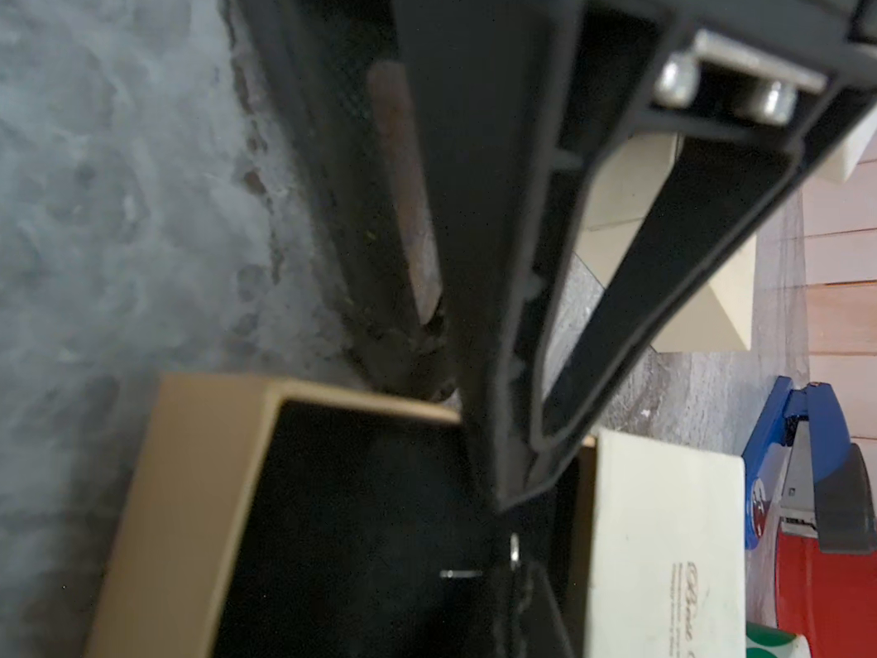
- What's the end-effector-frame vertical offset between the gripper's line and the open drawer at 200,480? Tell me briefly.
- Jog 39 mm up.
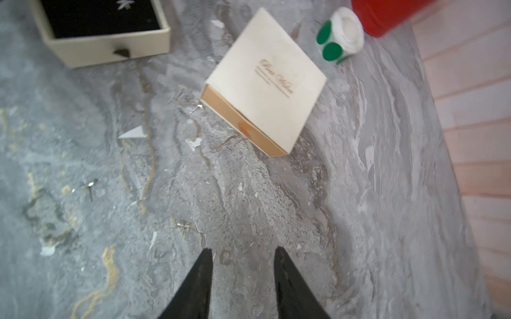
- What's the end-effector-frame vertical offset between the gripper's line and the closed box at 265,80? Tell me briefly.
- Jog 74 mm up.
